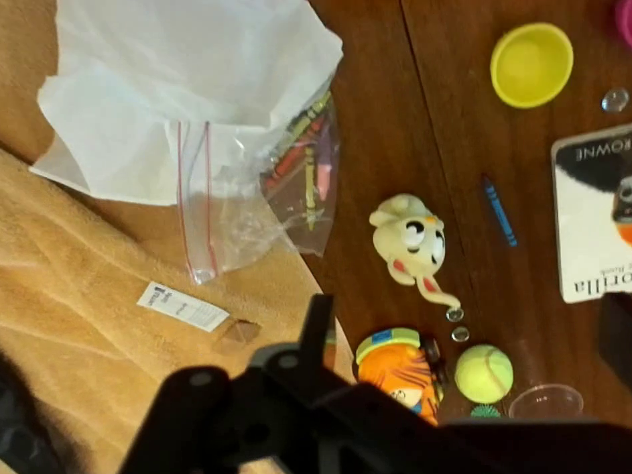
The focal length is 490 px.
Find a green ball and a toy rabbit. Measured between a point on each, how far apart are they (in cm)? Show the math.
Green ball: pixel (485, 371), depth ~ 51.5 cm
Toy rabbit: pixel (408, 233), depth ~ 37.7 cm
Difference in the image plane ~ 16.7 cm
Depth difference = 51.5 - 37.7 = 13.8 cm
Straight-line distance = sqrt(difference in the image plane**2 + depth difference**2) = sqrt(16.7**2 + 13.8**2) = 21.7 cm
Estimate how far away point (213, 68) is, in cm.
37.0
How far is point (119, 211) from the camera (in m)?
0.432
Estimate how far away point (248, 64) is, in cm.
37.1
